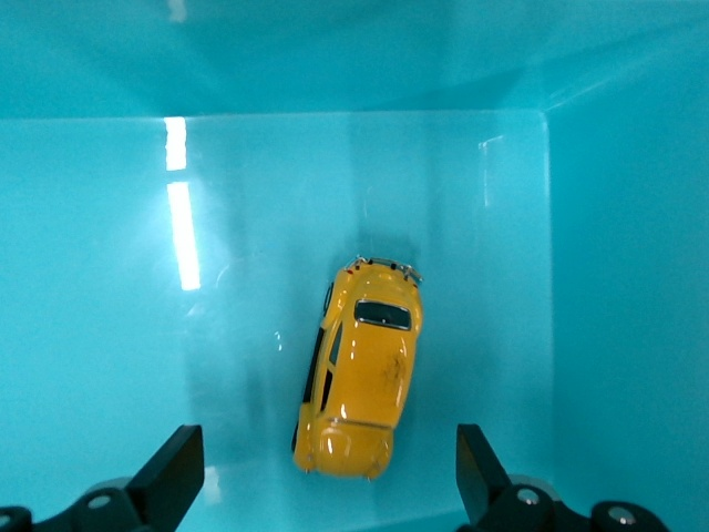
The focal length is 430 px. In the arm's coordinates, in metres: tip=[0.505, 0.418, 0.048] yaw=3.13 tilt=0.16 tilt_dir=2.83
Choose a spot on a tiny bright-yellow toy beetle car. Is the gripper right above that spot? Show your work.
Tiny bright-yellow toy beetle car: at (360, 371)
Spot straight below the gripper: (328, 420)
Offset right in the image ≈ 0.013 m
Offset up in the image ≈ 0.020 m
Image right, in the arm's axes = (cos(yaw), sin(yaw)) = (cos(3.13), sin(3.13)) = (-1.000, 0.012)
Image up, in the arm's axes = (-sin(yaw), cos(yaw)) = (-0.012, -1.000)
Move = offset right · image right + offset up · image up = 0.013 · (-1.000, 0.012) + 0.020 · (-0.012, -1.000) = (-0.013, -0.020) m
Goal = tip + move = (0.505, 0.418) + (-0.013, -0.020) = (0.492, 0.398) m
Length of the move = √((-0.013)² + (-0.020)²) = 0.024 m
Lined up (within 0.02 m)? 0.024 ≥ 0.02, so no
